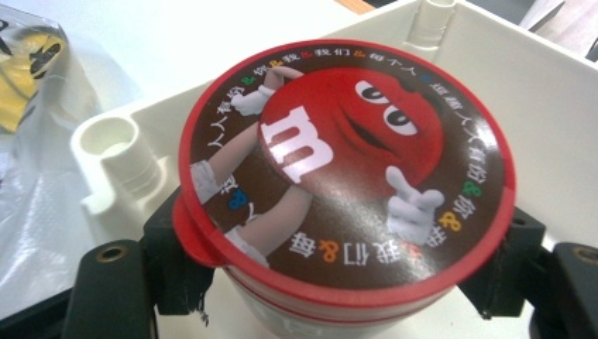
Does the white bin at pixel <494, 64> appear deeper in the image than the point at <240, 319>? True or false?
True
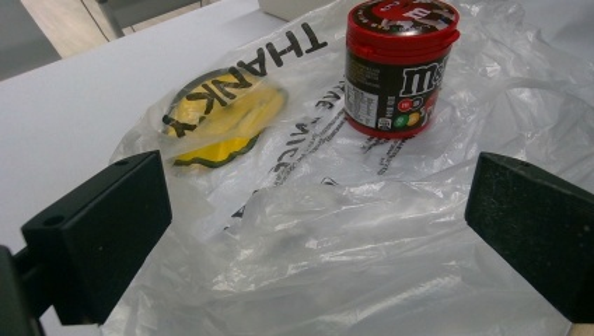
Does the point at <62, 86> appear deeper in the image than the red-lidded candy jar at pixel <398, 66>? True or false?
True
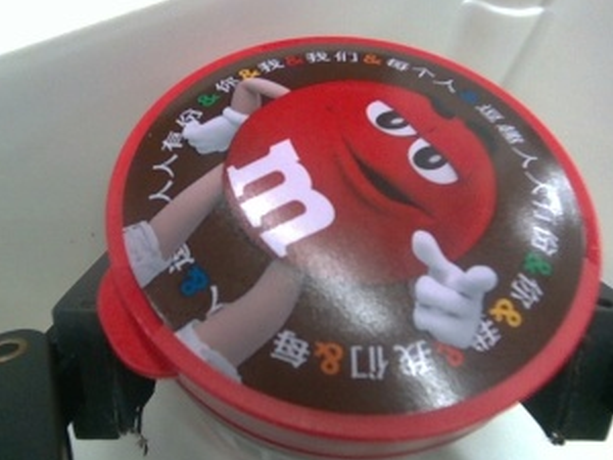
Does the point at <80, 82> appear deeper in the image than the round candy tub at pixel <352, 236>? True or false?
True
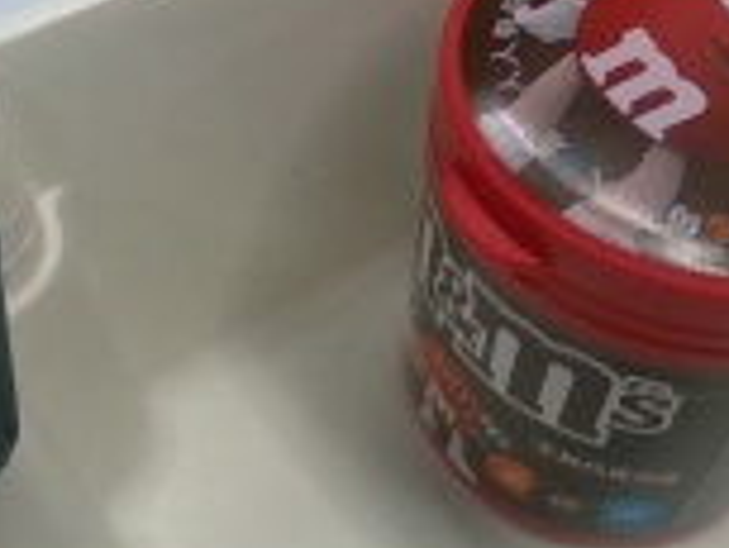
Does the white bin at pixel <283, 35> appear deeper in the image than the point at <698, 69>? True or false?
True
